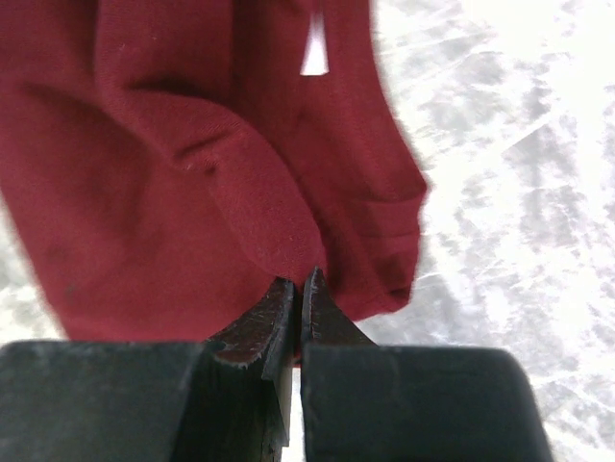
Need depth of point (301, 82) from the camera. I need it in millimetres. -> approximately 174 mm
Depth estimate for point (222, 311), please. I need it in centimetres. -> approximately 19.6 cm
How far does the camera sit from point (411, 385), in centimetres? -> approximately 3.2 cm
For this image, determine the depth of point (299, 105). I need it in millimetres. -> approximately 178 mm
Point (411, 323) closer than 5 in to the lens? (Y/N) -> N
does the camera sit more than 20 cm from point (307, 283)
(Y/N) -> N
